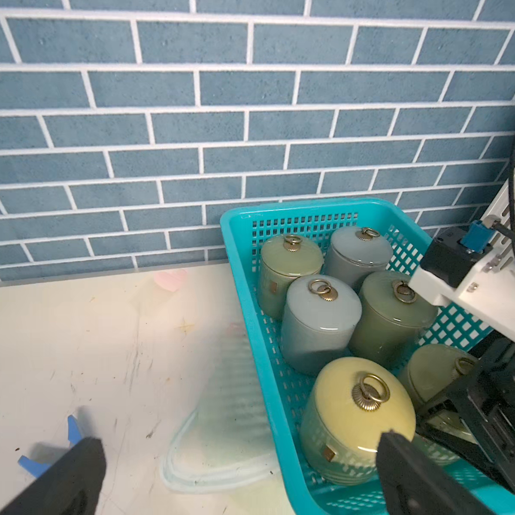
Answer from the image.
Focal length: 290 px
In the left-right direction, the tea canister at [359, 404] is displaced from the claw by 0.09 m right.
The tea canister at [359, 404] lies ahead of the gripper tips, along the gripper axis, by 0.10 m.
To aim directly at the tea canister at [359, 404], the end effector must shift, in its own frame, down.
